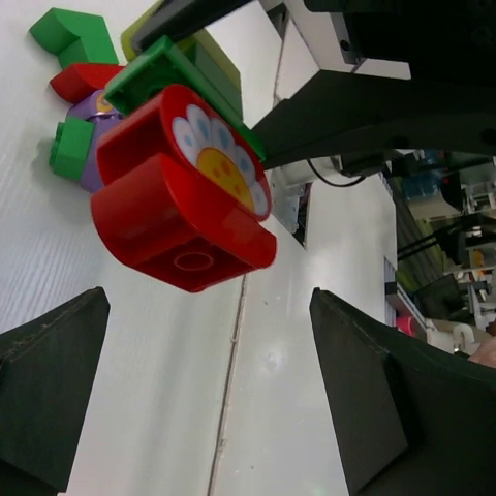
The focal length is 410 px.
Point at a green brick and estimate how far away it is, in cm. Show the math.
Pixel: (72, 140)
Opposite edges: (62, 175), (78, 119)
Apparent size = √((78 - 62)² + (175 - 119)²) = 58 px
Actual size ≈ 4.2 cm
Depth = focal length × actual size / apparent size = 410 × 4.2 / 58 = 29.7 cm
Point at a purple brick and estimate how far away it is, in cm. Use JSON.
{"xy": [91, 181], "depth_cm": 30.0}
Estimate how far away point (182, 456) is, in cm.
35.0
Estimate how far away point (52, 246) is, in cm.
28.4
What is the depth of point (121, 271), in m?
0.329
